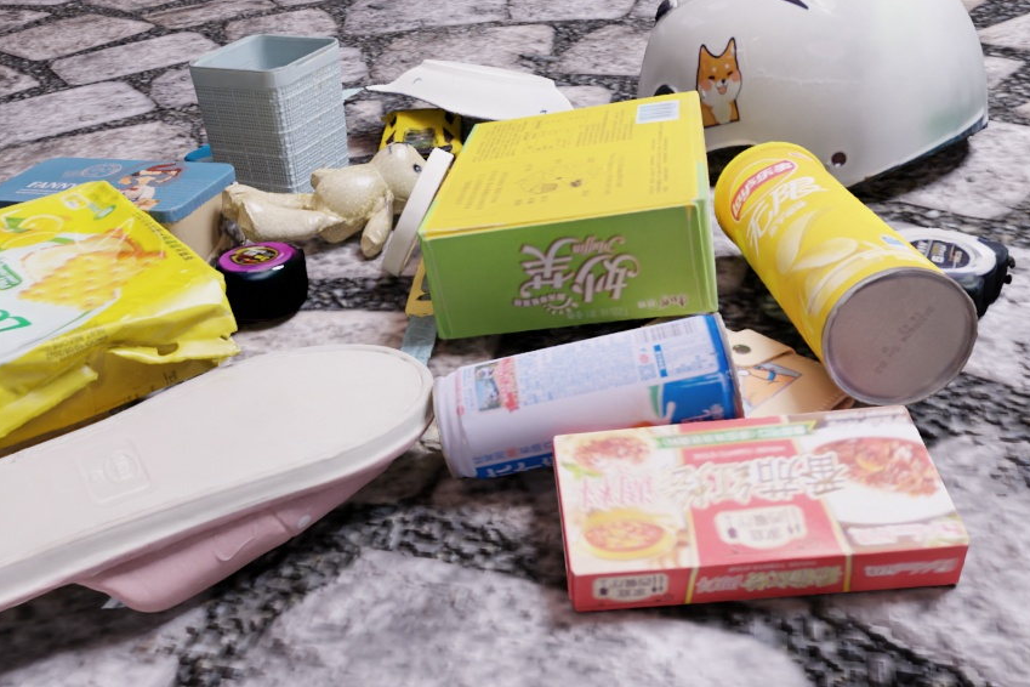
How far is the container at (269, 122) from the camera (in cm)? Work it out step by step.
Opposite edges: (200, 112), (345, 112)
Actual size parallel to the image plane ≈ 11.2 cm
Size in the image = 345 - 200 = 145 px
Focal length ≈ 1110 px
Depth = focal length · actual size / size in the image = 1110 · 11.2 / 145 = 85.7 cm
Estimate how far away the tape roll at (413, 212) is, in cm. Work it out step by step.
Opposite edges: (442, 149), (388, 273)
Actual size parallel to the image plane ≈ 8.7 cm
Size in the image = √((442 - 388)² + (273 - 149)²) = 135 px
Depth = focal length · actual size / size in the image = 1110 · 8.7 / 135 = 71.5 cm
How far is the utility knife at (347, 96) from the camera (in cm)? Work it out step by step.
Opposite edges: (185, 160), (364, 90)
Actual size parallel to the image plane ≈ 17.3 cm
Size in the image = √((364 - 185)² + (160 - 90)²) = 192 px
Depth = focal length · actual size / size in the image = 1110 · 17.3 / 192 = 100.0 cm
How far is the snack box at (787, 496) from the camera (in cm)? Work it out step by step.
Opposite edges: (561, 525), (950, 496)
Actual size parallel to the image plane ≈ 16.0 cm
Size in the image = √((950 - 561)² + (525 - 496)²) = 390 px
Depth = focal length · actual size / size in the image = 1110 · 16.0 / 390 = 45.5 cm
